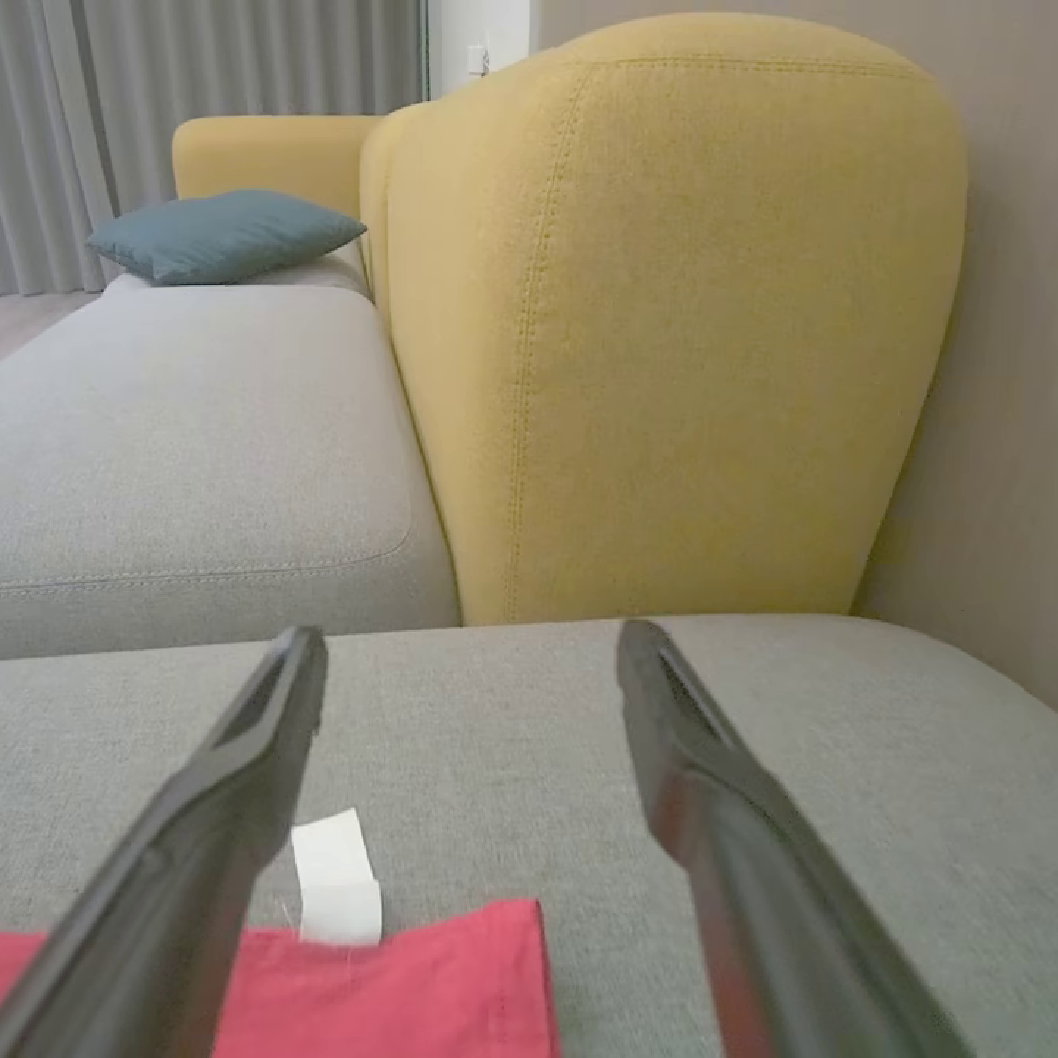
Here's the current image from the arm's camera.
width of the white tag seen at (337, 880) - 0.026 m
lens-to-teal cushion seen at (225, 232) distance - 1.466 m
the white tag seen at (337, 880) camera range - 0.251 m
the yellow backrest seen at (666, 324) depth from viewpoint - 0.425 m
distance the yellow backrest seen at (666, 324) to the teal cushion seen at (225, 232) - 1.329 m
